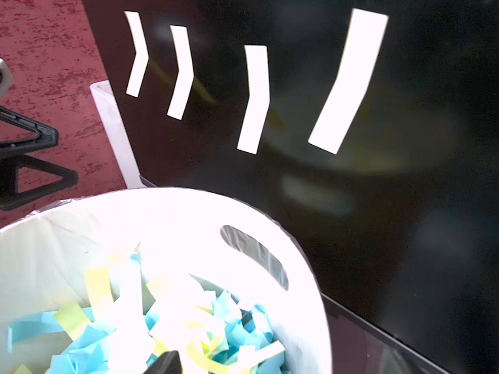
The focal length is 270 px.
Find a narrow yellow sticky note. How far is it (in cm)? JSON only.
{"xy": [70, 317], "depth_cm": 25.1}
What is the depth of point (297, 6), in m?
0.17
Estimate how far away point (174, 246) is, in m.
0.28
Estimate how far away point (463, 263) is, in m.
0.18
